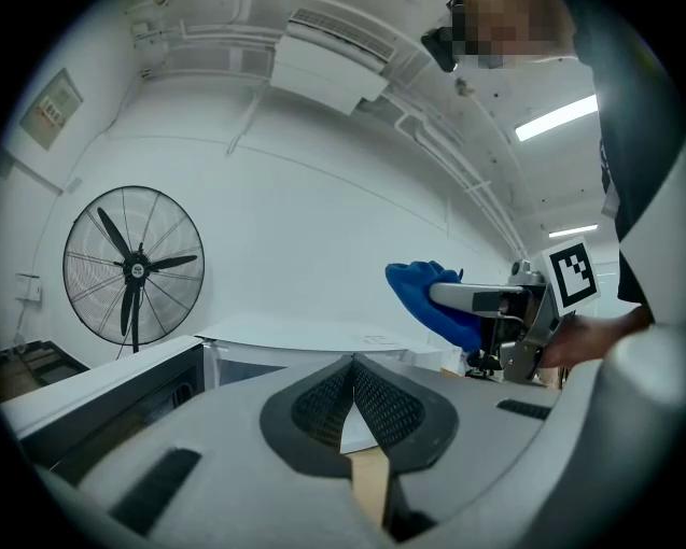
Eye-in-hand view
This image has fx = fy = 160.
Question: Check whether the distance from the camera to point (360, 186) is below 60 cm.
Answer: nope

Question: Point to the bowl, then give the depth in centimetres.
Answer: not in this picture

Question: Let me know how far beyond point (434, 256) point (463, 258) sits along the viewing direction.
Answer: 31 cm

